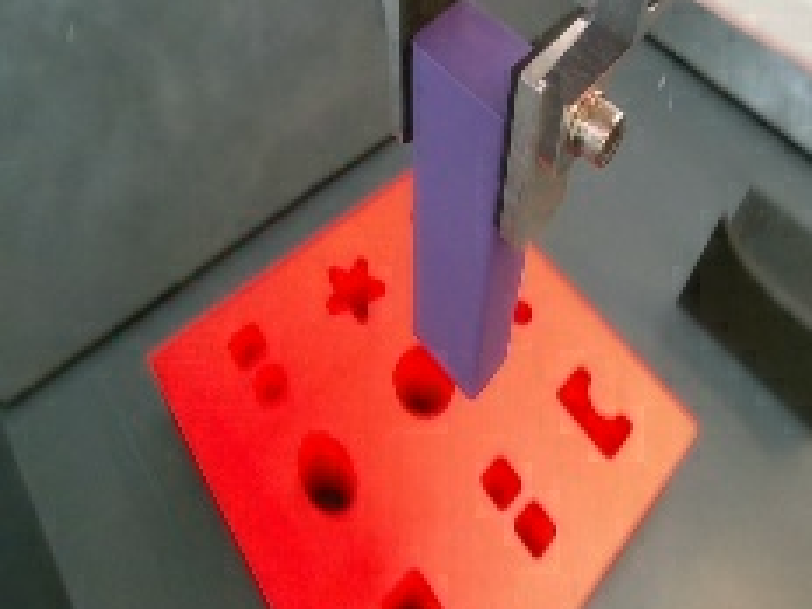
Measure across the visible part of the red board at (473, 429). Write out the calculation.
Actual size ≈ 22.7 cm
Edges: (261, 579), (610, 333)
Size in the image = sqrt((610 - 261)^2 + (579 - 333)^2) = 427 px
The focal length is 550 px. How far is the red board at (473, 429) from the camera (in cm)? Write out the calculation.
Depth = focal length * actual size / size in the image = 550 * 22.7 / 427 = 29.2 cm
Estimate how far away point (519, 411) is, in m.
0.316
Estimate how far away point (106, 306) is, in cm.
36.2
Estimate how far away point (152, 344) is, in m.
0.370
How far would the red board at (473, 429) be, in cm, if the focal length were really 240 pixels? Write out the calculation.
Depth = focal length * actual size / size in the image = 240 * 22.7 / 427 = 12.8 cm
